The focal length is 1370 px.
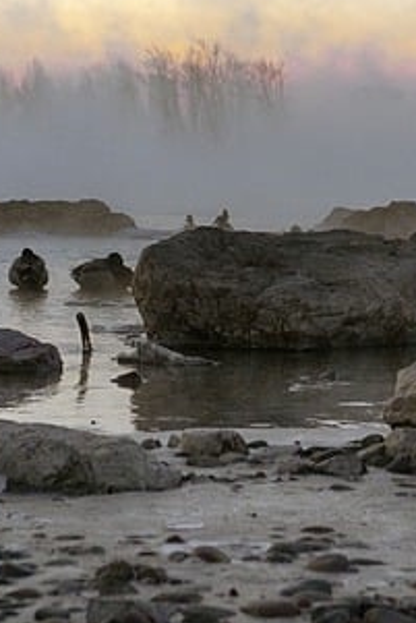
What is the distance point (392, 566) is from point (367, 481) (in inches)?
108

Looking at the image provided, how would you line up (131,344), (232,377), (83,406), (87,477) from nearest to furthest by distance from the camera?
1. (87,477)
2. (83,406)
3. (232,377)
4. (131,344)

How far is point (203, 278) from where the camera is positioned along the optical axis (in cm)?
2105

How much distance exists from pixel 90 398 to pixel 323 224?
62.9 m

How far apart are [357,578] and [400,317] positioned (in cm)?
1488

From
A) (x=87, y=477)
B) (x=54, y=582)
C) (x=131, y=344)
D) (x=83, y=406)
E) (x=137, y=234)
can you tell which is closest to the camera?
(x=54, y=582)

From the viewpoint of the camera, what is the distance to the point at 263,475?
31.8ft

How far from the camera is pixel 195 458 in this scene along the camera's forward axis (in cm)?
1043

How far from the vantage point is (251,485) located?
30.3 feet

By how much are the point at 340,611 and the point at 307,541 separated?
1.69 meters

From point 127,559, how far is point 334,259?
49.7 feet

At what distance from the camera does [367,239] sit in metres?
22.8

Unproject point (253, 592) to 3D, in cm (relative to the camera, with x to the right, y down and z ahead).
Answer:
(20, 124, 617)

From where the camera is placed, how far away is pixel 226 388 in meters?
16.4

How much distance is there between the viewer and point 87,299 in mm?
30715

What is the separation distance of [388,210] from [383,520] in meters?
58.4

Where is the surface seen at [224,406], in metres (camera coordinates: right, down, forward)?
(0.18, 1.02, 14.82)

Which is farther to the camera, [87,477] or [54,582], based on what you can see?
[87,477]

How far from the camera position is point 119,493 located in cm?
882

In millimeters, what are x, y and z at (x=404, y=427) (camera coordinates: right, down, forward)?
(1494, 877, 10478)

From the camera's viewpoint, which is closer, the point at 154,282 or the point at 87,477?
the point at 87,477

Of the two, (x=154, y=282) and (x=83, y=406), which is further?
(x=154, y=282)

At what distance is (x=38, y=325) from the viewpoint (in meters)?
23.7
